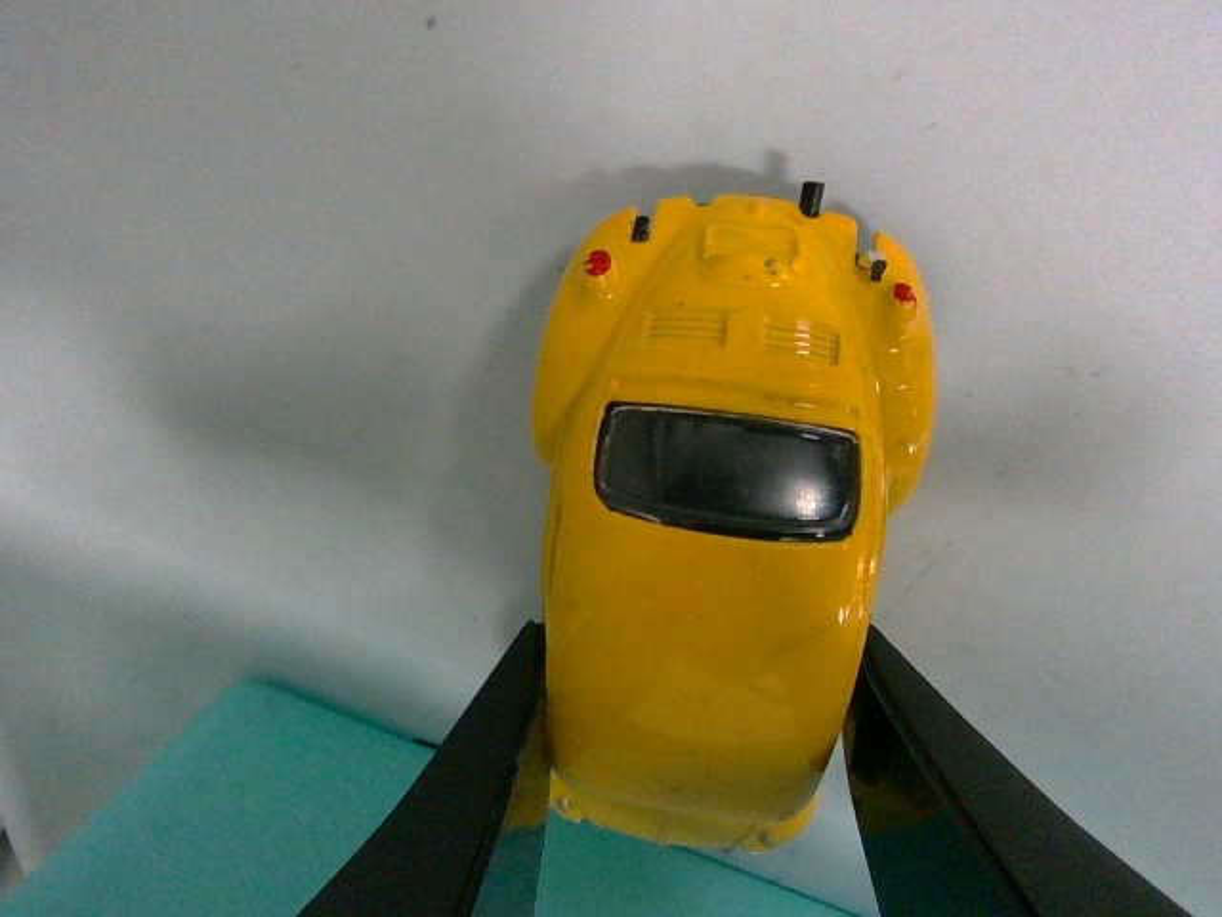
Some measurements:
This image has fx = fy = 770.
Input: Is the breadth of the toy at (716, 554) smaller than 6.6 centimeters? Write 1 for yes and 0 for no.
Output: 1
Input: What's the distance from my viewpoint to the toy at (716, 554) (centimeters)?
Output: 7.6 centimeters or so.
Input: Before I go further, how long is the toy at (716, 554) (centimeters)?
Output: Looks like 7.6 centimeters.
